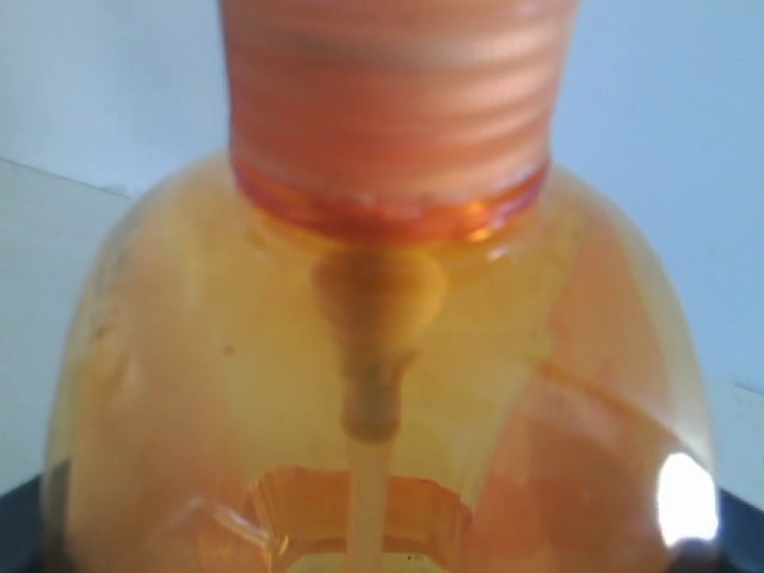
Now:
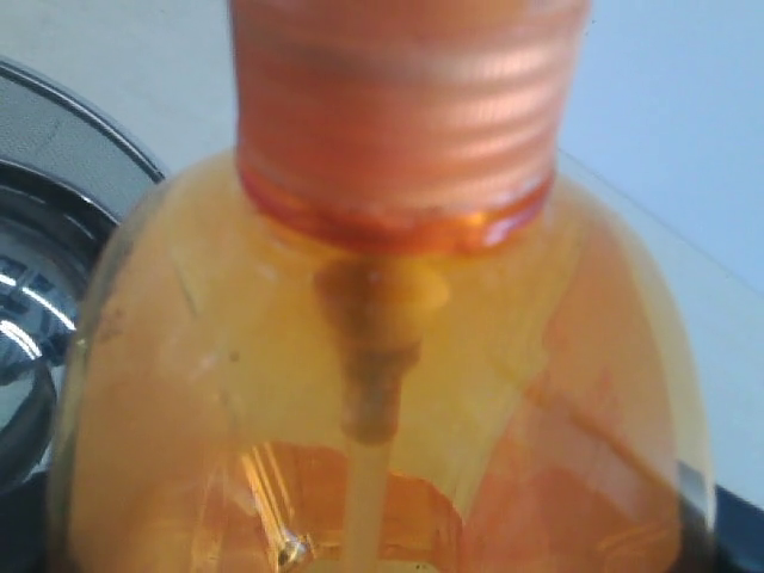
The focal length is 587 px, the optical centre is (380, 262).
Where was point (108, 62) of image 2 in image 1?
out of view
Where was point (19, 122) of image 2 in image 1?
out of view
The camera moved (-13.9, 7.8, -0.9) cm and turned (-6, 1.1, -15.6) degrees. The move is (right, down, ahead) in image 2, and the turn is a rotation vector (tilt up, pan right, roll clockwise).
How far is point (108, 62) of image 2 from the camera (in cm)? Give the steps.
Same point in image 1: out of view, so can't triangulate
Depth ~ 34.2 cm
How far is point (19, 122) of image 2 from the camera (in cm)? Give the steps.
Same point in image 1: out of view, so can't triangulate
Depth ~ 21.8 cm
